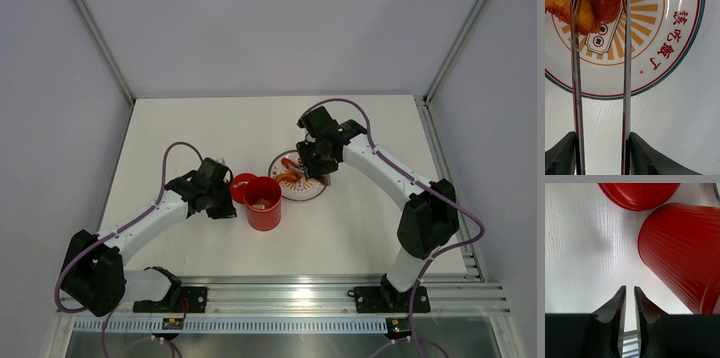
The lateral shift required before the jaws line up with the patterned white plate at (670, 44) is 3.0 inches right.
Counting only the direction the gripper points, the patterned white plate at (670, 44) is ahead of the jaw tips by 4.7 inches.
